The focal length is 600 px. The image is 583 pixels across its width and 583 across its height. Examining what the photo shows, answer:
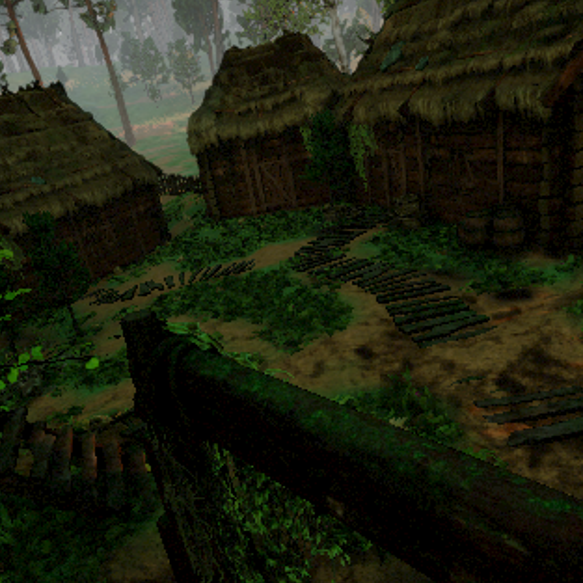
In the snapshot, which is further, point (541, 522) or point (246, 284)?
point (246, 284)

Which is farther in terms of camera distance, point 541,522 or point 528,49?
point 528,49

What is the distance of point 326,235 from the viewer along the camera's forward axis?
20.6 metres

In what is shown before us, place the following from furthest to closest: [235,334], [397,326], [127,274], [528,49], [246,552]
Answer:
[127,274]
[528,49]
[235,334]
[397,326]
[246,552]

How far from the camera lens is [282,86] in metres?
25.9

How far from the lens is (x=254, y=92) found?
2618 cm

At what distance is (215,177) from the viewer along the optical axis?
27.5m

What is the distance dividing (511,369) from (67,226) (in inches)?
783

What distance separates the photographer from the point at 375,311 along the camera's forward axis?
13.2 metres

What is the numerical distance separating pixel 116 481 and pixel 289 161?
20.8 meters

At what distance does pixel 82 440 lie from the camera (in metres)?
8.16

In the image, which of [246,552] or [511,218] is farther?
[511,218]

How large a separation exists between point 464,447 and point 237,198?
2161cm

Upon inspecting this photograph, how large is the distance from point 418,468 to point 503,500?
0.83 ft

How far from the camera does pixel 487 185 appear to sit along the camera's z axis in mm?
17025

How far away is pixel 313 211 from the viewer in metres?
25.1

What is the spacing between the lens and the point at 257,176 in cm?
2698

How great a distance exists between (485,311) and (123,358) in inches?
322

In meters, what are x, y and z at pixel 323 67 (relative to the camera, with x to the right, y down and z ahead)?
(1.17, -8.93, 26.91)

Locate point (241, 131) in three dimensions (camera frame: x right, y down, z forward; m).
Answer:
(-2.16, -6.31, 25.88)

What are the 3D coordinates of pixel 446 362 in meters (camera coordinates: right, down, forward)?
(2.50, 1.21, 9.91)

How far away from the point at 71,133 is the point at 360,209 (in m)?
14.0

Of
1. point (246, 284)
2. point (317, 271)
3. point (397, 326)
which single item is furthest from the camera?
point (246, 284)
